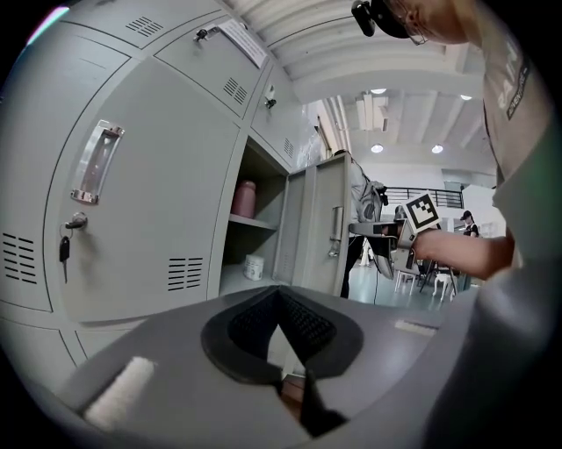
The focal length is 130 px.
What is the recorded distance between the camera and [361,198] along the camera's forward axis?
93.1cm

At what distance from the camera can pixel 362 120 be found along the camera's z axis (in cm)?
371.3

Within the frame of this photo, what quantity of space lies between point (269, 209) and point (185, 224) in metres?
0.393

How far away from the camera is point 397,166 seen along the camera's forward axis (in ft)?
15.169

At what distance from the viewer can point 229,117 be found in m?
0.254

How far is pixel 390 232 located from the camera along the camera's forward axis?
8.89 inches

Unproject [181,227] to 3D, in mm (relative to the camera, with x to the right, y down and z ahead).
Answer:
(-168, 7, 198)

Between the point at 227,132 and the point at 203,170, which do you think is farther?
the point at 227,132

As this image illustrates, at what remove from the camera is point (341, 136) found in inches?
178.74

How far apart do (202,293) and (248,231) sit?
0.391 meters

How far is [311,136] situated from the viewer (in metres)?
0.826

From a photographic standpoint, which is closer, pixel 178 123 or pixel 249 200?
pixel 178 123

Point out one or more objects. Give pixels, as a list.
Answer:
- handle [95, 162]

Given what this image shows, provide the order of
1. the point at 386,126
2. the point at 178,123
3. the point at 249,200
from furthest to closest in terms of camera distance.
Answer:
1. the point at 386,126
2. the point at 249,200
3. the point at 178,123

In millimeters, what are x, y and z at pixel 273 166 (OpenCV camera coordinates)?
(-21, -210, 459)

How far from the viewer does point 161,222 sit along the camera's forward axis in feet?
0.548

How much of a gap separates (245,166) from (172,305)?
1.561 feet

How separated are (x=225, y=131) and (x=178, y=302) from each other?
366mm
